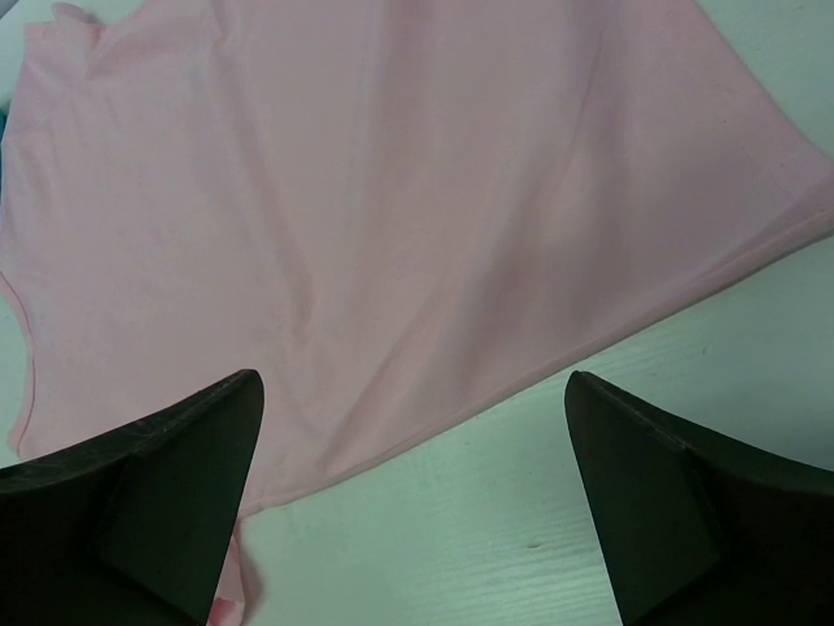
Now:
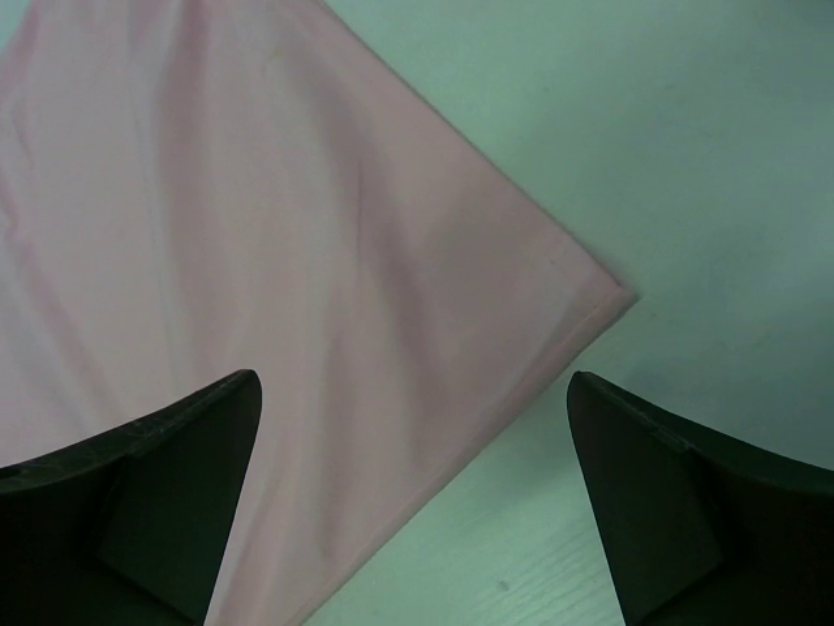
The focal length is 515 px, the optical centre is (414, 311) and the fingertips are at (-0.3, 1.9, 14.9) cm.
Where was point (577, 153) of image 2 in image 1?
out of view
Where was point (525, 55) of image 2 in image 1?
out of view
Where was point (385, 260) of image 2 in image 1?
[600, 132]
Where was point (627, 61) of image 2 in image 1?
out of view
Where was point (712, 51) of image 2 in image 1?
out of view
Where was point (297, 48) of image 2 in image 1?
out of view
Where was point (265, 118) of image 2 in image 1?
out of view
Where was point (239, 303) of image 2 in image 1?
[433, 148]
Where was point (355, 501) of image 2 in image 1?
[502, 345]
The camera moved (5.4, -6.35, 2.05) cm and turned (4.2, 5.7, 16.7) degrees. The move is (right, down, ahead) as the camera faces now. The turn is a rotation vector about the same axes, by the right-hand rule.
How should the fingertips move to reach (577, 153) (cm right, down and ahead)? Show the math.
Match in image 1: out of view, so can't triangulate
Depth by eye ≈ 21.4 cm
Right of the camera = (x − centre x) × depth / focal length = (577 − 414) × 21.4 / 515 = 6.8 cm
Down from the camera = (y − centre y) × depth / focal length = (153 − 311) × 21.4 / 515 = -6.6 cm
From the fingertips = (right, down, depth) − fingertips = (6.8, -6.6, 21.4) − (-0.3, 1.9, 14.9) = (7.1, -8.5, 6.5) cm
If I closed now, would that point be between the fingertips? no
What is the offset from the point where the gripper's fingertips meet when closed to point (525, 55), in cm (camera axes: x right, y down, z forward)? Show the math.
Match in image 1: out of view, so can't triangulate
Depth by eye ≈ 22.5 cm
Right of the camera = (x − centre x) × depth / focal length = (525 − 414) × 22.5 / 515 = 4.8 cm
Down from the camera = (y − centre y) × depth / focal length = (55 − 311) × 22.5 / 515 = -11.2 cm
From the fingertips = (right, down, depth) − fingertips = (4.8, -11.2, 22.5) − (-0.3, 1.9, 14.9) = (5.1, -13.1, 7.6) cm
If I closed now, would that point be between the fingertips? no
